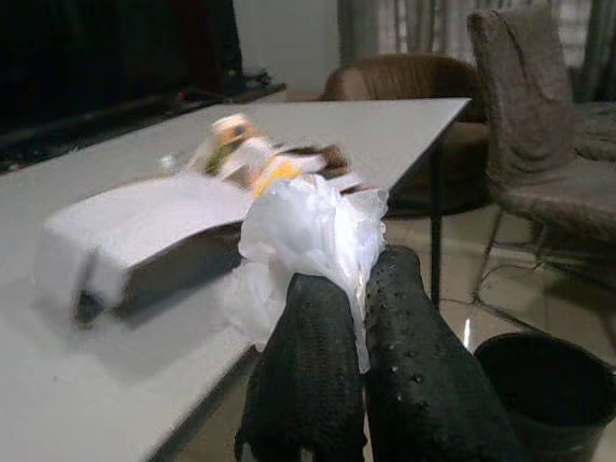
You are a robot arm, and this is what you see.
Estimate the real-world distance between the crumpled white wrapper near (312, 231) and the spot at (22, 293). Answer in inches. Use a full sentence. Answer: Measured in 3D, the distance from the crumpled white wrapper near (312, 231) to the spot at (22, 293) is 16.5 in.
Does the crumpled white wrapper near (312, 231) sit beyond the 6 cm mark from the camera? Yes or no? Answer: yes
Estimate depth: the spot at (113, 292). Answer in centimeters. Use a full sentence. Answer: The spot at (113, 292) has a depth from the camera of 32.8 cm.
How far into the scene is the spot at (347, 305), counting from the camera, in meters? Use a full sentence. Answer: Seen from the camera, the spot at (347, 305) lies at a depth of 0.073 m.
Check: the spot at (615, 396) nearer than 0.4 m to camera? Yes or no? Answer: no
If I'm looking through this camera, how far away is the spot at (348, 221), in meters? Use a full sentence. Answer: The distance from the camera to the spot at (348, 221) is 0.093 m.
